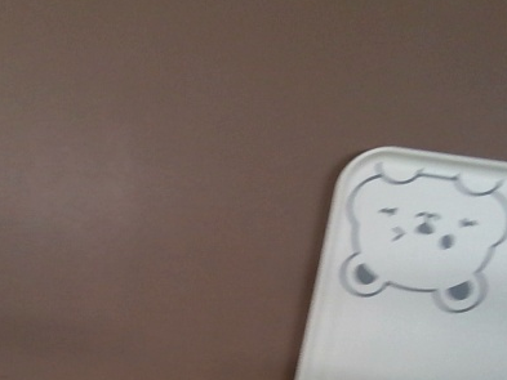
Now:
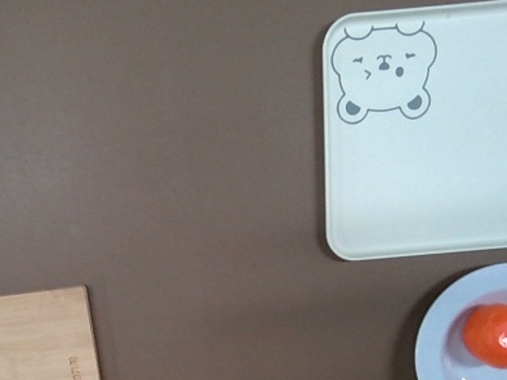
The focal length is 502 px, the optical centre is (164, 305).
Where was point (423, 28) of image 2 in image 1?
[498, 191]
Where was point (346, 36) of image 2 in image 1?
[378, 175]
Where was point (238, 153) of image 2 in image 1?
[190, 293]
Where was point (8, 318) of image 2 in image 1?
out of view
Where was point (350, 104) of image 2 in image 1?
[362, 269]
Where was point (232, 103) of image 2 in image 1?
[198, 226]
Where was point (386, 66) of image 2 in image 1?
[428, 229]
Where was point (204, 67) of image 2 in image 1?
[171, 170]
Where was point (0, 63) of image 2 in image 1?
out of view
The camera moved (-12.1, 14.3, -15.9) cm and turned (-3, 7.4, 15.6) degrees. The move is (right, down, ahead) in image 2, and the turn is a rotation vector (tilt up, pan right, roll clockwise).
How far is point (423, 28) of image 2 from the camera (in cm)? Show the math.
Same point in image 1: (498, 191)
Lens distortion: small
With the camera's turn undone = (498, 191) rotated by (3, -7.4, -15.6) degrees = (374, 99)
Disparity in y = 99 - 28 = 71 px
Pixels from centre = 99 - 305 = -206 px
Depth = (focal length · move down - pixels from centre · move ahead) / disparity = (502 · 14.3 - (-206) · (-15.9)) / 71 = (7178.6 - 3275.4) / 71 = 3903.2 / 71 = 55.0 cm
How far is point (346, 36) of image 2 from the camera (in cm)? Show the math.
Same point in image 1: (378, 175)
Lens distortion: small
With the camera's turn undone = (378, 175) rotated by (3, -7.4, -15.6) degrees = (264, 109)
Disparity in x = 264 - 346 = -82 px
Pixels from centre = 264 - 164 = 100 px
Depth = (focal length · move right - pixels from centre · move ahead) / disparity = (502 · (-12.1) - 100 · (-15.9)) / (-82) = (-6074.2 - (-1590)) / (-82) = -4484.2 / (-82) = 54.7 cm
